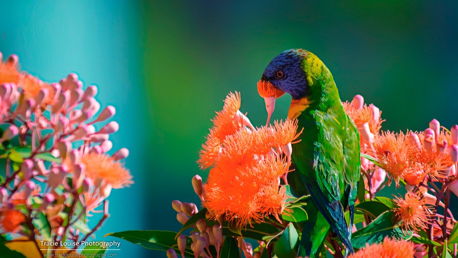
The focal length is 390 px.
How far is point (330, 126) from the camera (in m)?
0.328
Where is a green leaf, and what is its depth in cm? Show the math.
Location: (154, 239)
Endpoints: (103, 236), (237, 256)
Span in pixels = √((237 − 103)² + (256 − 236)²) = 135 px
True span ≈ 11.4 cm
Distance = focal length × true span ÷ span in pixels = 390 × 11.4 ÷ 135 = 32.9 cm
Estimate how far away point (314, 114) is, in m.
0.330
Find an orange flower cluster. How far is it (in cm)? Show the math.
Location: (245, 166)
Endpoints: (238, 95), (242, 225)
Span in pixels = √((242 − 238)² + (225 − 95)²) = 130 px
True span ≈ 9.5 cm
Distance = focal length × true span ÷ span in pixels = 390 × 9.5 ÷ 130 = 28.5 cm
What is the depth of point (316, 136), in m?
0.317
